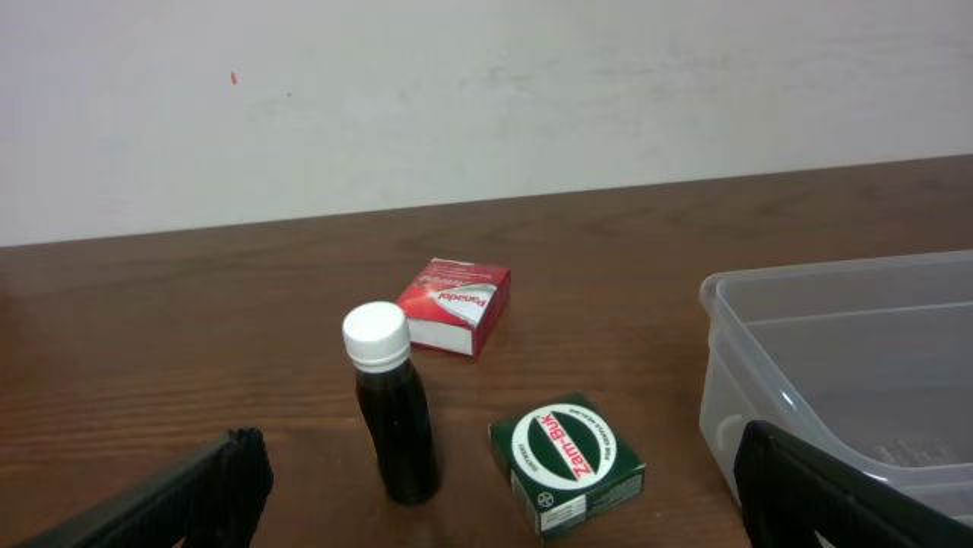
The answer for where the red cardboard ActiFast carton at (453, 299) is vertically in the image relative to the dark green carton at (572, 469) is up.
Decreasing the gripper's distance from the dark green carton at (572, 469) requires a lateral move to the right.
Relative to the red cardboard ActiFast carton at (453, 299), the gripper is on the right.
